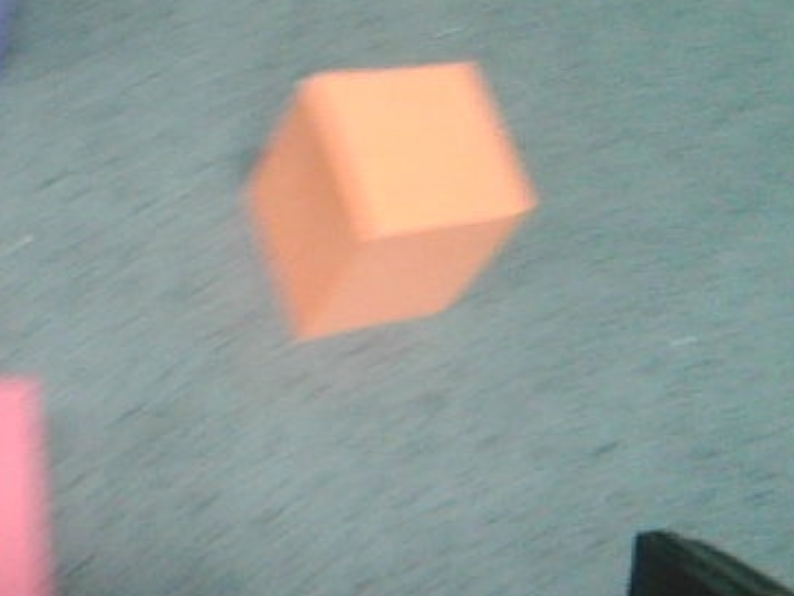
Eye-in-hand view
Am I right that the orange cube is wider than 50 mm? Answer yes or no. yes
